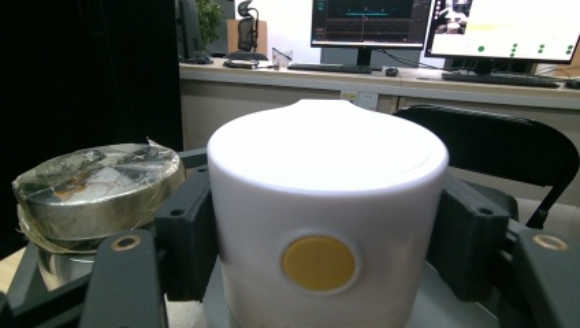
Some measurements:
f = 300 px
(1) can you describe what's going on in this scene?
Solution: a white rounded container with a yellow oval spot sits between two dark gripper jaws, with a shiny metallic round object wrapped in film to the left. behind them is a long desk with two lit monitors and keyboards, plus a black chair on the right and a plant in the back.
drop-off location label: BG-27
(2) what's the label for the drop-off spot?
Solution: BG-27
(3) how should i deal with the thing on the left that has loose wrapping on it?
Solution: hold it by its sides and keep clear of the loose, crinkled film so it doesn't tear or snag.
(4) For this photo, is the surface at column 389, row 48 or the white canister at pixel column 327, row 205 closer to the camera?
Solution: the white canister at pixel column 327, row 205
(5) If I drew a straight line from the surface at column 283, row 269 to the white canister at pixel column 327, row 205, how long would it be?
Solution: 2 cm
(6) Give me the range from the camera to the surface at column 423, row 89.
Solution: 131 cm
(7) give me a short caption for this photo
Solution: a robot gripper's view of a smooth white container in an office with computer screens behind it.
